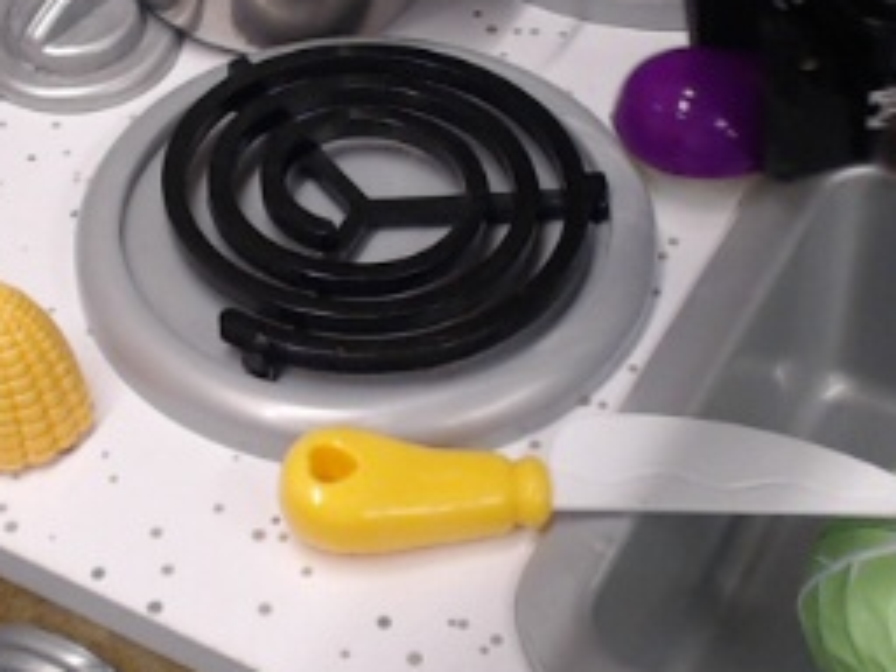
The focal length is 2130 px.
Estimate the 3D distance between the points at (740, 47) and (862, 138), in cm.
4.8
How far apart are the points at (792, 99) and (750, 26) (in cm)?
6.2
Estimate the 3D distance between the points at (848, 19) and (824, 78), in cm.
1.6
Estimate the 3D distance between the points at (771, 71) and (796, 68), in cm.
1.3
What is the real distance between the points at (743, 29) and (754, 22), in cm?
0.3
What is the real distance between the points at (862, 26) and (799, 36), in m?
0.01
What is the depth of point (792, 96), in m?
0.46
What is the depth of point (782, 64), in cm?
46.1
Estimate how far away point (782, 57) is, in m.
0.46
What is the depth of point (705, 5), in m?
0.51
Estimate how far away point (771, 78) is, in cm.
46.9
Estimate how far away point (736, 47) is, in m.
0.52
